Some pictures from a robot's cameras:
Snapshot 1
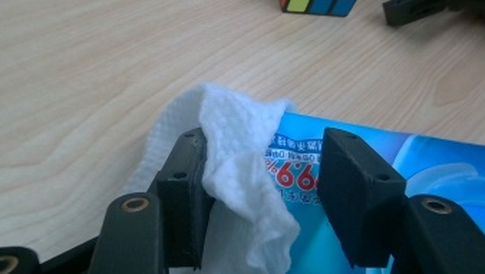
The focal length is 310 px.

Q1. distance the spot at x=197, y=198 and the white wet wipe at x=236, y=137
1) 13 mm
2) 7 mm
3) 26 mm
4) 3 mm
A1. 3) 26 mm

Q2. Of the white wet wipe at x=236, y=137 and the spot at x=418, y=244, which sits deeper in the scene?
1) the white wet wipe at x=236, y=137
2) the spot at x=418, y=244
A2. 1) the white wet wipe at x=236, y=137

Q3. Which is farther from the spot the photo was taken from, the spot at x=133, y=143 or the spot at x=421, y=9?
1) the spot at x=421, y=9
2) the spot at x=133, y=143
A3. 1) the spot at x=421, y=9

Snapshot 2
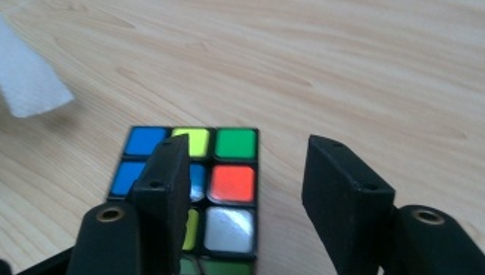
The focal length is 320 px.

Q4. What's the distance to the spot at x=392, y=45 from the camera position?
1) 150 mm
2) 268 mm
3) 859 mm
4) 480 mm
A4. 2) 268 mm

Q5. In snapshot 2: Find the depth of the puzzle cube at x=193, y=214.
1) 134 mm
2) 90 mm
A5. 2) 90 mm

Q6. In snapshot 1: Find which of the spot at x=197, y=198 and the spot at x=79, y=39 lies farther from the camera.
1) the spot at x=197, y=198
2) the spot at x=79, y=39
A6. 2) the spot at x=79, y=39

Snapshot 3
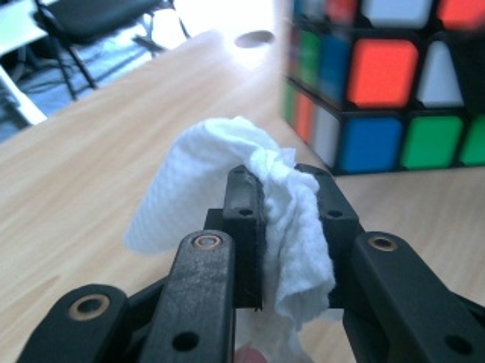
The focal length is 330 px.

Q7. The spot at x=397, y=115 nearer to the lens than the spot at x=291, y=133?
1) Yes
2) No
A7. 1) Yes

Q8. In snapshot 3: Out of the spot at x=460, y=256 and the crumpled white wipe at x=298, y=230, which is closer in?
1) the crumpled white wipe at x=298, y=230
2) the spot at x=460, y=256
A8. 1) the crumpled white wipe at x=298, y=230

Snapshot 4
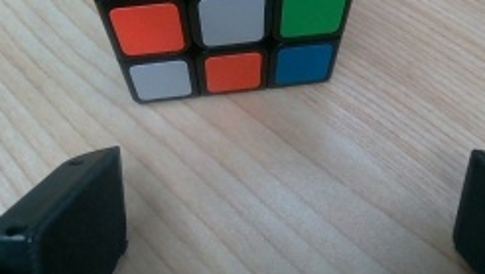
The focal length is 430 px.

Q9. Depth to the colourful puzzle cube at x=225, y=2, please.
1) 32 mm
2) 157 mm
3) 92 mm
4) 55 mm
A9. 3) 92 mm

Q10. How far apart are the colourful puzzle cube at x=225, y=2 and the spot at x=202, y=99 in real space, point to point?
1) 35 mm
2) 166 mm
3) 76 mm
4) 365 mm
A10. 1) 35 mm

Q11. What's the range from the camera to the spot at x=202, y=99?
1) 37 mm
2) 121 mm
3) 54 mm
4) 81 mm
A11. 2) 121 mm

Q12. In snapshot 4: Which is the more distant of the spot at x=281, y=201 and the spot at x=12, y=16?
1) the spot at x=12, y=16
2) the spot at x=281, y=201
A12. 1) the spot at x=12, y=16

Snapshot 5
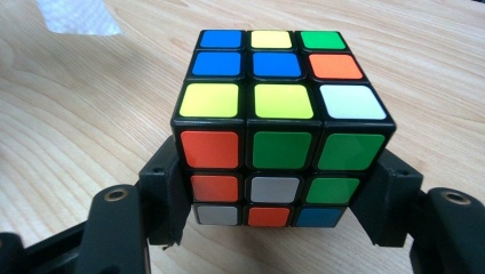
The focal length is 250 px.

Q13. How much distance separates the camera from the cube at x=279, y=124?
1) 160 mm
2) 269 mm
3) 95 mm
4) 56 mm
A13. 4) 56 mm

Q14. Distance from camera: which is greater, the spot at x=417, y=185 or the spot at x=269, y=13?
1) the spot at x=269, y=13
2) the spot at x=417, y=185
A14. 1) the spot at x=269, y=13

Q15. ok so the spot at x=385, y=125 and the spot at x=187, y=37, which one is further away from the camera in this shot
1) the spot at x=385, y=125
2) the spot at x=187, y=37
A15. 2) the spot at x=187, y=37

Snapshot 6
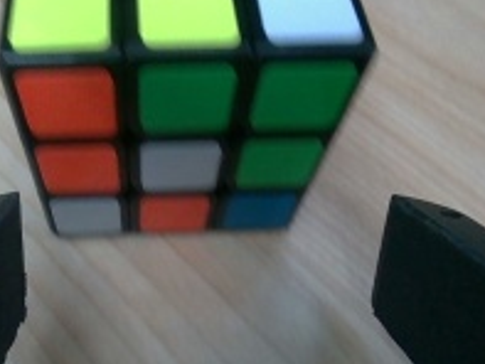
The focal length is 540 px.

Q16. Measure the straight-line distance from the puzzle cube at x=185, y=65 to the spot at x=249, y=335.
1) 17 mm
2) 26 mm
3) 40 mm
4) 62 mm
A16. 4) 62 mm

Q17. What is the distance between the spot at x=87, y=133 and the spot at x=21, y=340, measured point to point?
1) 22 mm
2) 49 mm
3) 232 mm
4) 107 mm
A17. 2) 49 mm

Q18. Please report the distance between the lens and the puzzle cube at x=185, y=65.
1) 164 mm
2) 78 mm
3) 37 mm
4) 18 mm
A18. 2) 78 mm

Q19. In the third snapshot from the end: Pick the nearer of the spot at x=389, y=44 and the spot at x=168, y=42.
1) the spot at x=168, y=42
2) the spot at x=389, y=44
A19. 1) the spot at x=168, y=42

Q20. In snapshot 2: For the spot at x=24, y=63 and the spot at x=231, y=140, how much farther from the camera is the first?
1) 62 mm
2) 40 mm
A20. 1) 62 mm

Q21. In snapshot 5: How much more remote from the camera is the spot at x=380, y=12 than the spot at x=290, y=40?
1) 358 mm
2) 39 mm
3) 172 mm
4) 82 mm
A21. 3) 172 mm

